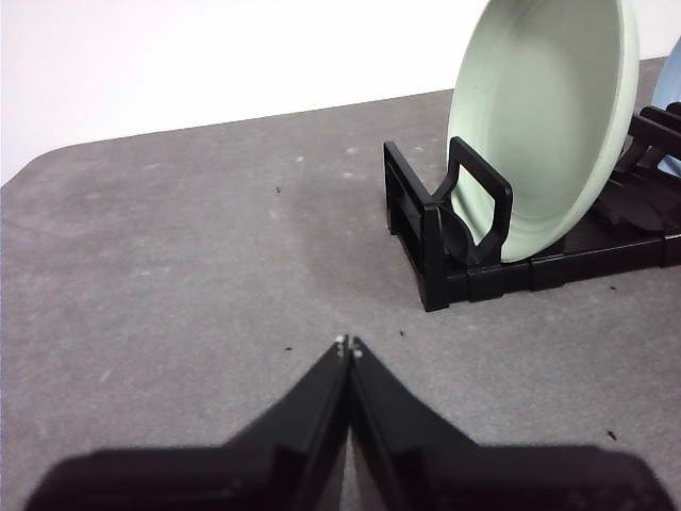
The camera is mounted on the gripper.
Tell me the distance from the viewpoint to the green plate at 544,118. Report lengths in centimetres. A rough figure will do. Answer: ~32 cm
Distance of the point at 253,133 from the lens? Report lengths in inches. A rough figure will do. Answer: ~26 in
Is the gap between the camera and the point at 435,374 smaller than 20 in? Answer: Yes
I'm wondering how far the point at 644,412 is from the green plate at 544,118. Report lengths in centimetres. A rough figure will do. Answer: ~19 cm
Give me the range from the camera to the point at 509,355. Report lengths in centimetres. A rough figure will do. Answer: ~28 cm
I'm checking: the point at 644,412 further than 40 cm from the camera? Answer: No
